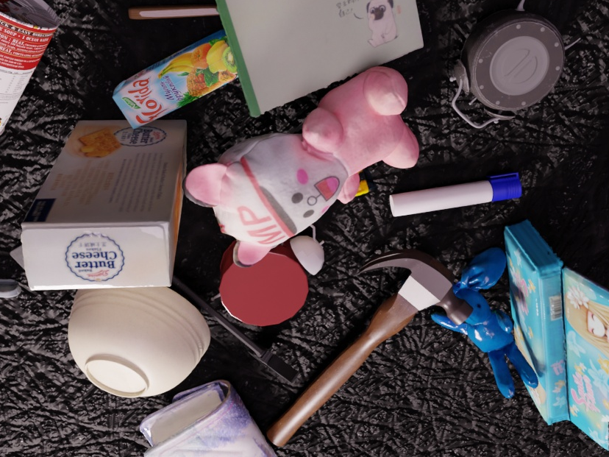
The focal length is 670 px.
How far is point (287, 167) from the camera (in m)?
0.569
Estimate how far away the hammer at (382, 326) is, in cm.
77.2
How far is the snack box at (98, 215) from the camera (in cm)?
56.6
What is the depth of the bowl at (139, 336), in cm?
69.6
